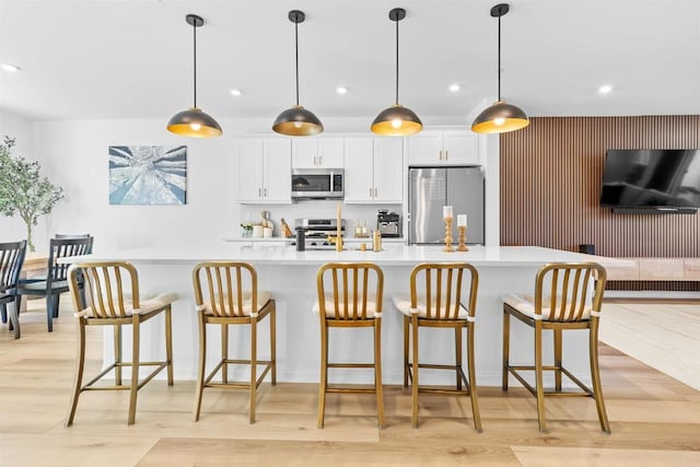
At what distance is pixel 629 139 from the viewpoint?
4969mm

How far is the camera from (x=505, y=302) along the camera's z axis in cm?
220

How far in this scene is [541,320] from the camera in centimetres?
190

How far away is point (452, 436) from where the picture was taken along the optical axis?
1.83m

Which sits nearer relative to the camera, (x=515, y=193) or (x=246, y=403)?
(x=246, y=403)

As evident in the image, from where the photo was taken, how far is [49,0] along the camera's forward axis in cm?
245

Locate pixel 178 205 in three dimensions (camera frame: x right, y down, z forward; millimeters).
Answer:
(-2551, -424, 5145)

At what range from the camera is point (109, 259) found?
213cm

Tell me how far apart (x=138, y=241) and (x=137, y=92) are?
7.24ft

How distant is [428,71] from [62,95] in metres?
4.34

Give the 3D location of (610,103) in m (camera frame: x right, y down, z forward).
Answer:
(3.37, -1.68, 4.45)

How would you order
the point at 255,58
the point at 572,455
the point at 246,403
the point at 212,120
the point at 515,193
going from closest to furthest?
the point at 572,455 < the point at 246,403 < the point at 212,120 < the point at 255,58 < the point at 515,193

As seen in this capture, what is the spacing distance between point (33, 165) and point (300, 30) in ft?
15.1

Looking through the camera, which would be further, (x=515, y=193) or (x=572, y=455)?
(x=515, y=193)

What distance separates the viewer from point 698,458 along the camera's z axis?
1666mm

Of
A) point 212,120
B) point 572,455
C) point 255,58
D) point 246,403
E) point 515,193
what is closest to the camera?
point 572,455

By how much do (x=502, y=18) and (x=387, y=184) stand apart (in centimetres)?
238

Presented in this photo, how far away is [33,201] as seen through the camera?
185 inches

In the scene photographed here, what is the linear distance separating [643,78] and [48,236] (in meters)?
8.03

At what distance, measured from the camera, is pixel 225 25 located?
2.71m

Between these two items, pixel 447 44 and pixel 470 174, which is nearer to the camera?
pixel 447 44

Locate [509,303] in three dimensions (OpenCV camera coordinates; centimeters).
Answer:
(99, 44, 215)

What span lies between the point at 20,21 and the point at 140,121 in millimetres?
2481
